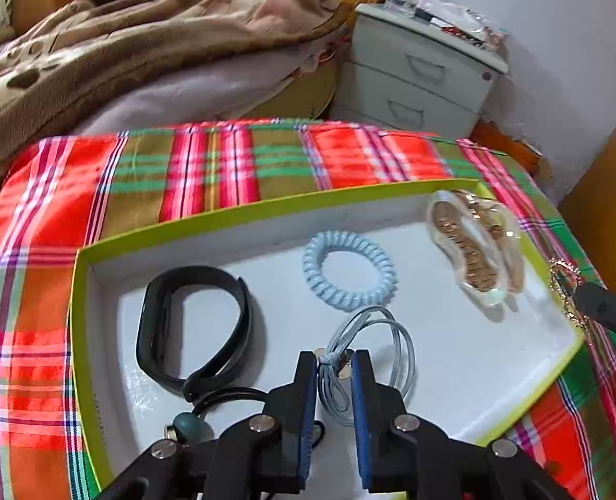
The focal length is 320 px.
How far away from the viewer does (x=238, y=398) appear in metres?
0.13

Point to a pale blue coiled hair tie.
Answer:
(349, 270)

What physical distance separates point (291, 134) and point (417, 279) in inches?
6.37

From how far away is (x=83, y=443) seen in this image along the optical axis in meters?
0.10

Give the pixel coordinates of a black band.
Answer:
(191,326)

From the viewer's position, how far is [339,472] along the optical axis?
0.11 meters

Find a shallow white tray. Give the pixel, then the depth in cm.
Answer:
(92, 316), 12.7 cm

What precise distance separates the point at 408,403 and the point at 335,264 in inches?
3.49

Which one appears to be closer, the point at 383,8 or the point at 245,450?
the point at 245,450

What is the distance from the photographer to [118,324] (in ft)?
0.46

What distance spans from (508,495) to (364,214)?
0.579 ft

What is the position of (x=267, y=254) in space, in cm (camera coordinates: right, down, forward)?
(-2.3, 0.3, 18.1)

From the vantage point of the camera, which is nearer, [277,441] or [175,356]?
[277,441]

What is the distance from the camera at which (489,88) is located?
0.63m

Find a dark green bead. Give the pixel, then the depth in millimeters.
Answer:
(187, 428), 107 millimeters

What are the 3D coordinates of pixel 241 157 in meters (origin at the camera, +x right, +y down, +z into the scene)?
(-0.051, -0.071, 0.234)

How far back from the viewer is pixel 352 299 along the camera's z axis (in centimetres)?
16.8

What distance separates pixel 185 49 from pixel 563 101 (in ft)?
4.16

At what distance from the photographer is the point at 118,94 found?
326 mm

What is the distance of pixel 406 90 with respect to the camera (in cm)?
73.1

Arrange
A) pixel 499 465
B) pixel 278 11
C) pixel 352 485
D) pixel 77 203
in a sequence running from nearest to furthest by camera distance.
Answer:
1. pixel 499 465
2. pixel 352 485
3. pixel 77 203
4. pixel 278 11

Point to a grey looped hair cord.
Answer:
(392, 344)
